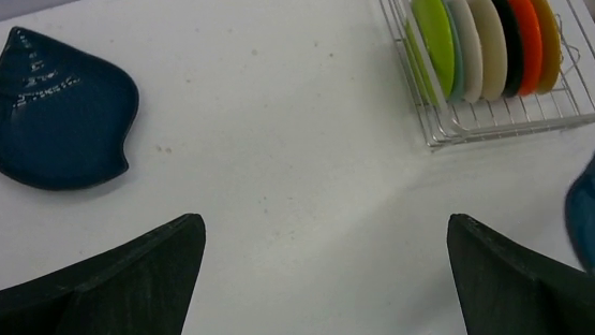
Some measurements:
Determine if the green plate at (429, 10) sits right or left of the dark blue teardrop-shaped plate at (64, 102) in the picture. right
On screen, must the dark blue teardrop-shaped plate at (64, 102) move down or up to reach the green plate at (429, 10)? up
